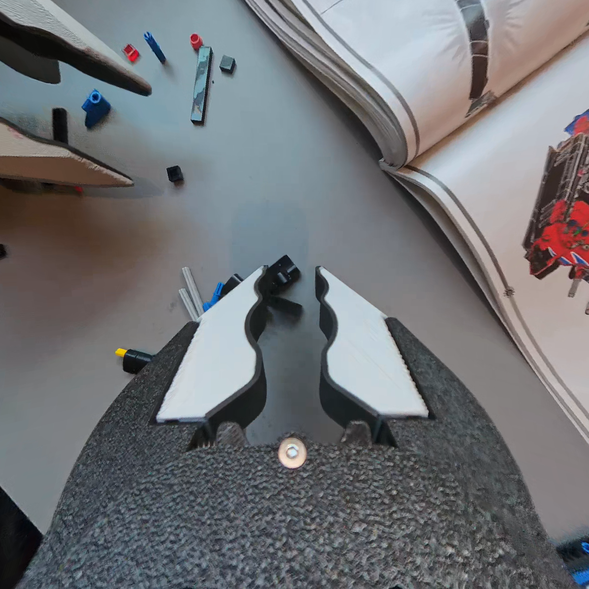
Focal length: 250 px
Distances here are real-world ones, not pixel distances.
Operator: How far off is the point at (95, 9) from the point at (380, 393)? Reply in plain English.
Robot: roughly 29.1cm
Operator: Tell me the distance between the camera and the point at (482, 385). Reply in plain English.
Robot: Its depth is about 15.1cm.
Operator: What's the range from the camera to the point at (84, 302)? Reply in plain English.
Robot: About 17.1cm.
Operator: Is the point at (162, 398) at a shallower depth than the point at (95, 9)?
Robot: Yes
